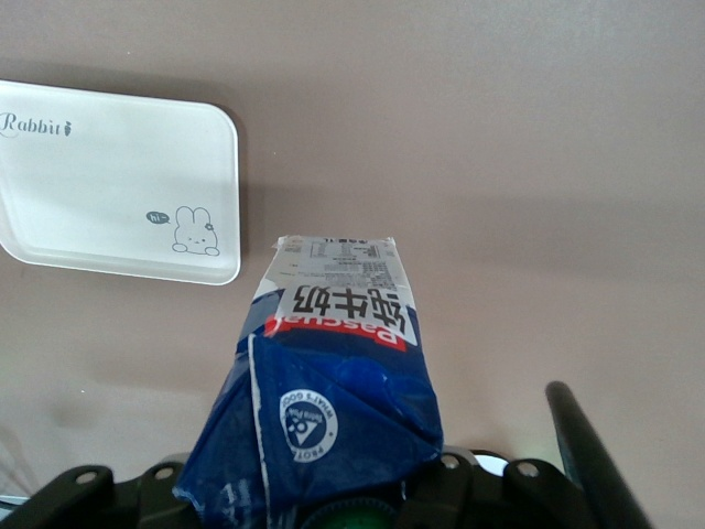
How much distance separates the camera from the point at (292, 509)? ~8.8 centimeters
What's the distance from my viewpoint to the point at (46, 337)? ~60.9 centimeters
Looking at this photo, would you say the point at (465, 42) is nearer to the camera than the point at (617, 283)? yes
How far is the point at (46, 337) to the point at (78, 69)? ~38.5 centimeters
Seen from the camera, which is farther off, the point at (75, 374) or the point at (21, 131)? the point at (75, 374)
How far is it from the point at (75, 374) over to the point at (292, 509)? ~69.7 centimeters
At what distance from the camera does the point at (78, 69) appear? ~43.8 centimeters
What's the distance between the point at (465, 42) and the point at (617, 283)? ~33.7 centimeters
